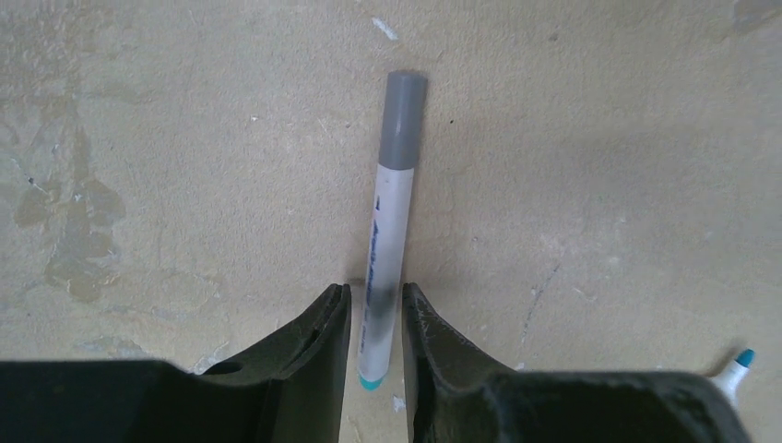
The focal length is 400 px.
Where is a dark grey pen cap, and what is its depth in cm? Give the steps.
Pixel: (406, 87)
Opposite edges: (397, 168), (408, 71)
Apparent size = sqrt((408 - 397)^2 + (168 - 71)^2) = 98 px
True size ≈ 3.1 cm
Depth = focal length * true size / apparent size = 400 * 3.1 / 98 = 12.7 cm
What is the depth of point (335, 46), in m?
0.131
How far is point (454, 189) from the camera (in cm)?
14.3
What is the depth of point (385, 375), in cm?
17.2
